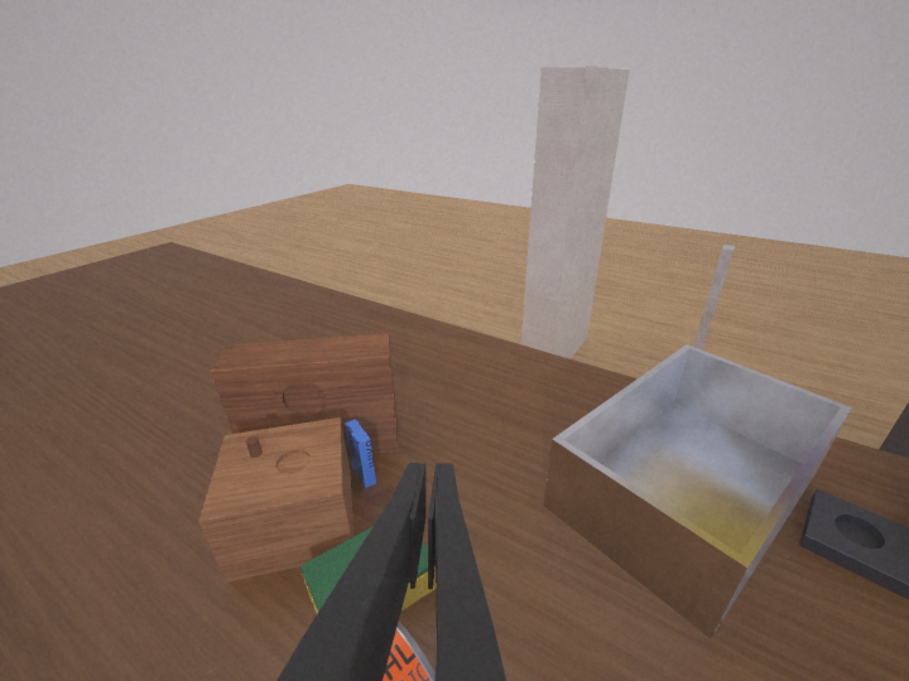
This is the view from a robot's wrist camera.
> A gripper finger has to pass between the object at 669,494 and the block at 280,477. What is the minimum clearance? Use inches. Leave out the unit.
7
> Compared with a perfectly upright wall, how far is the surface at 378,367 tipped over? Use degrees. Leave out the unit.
0
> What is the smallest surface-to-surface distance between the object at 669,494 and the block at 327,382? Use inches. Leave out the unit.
6
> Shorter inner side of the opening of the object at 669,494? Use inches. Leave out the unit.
6
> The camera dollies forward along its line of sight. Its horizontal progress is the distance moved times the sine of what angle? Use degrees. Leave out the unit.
60
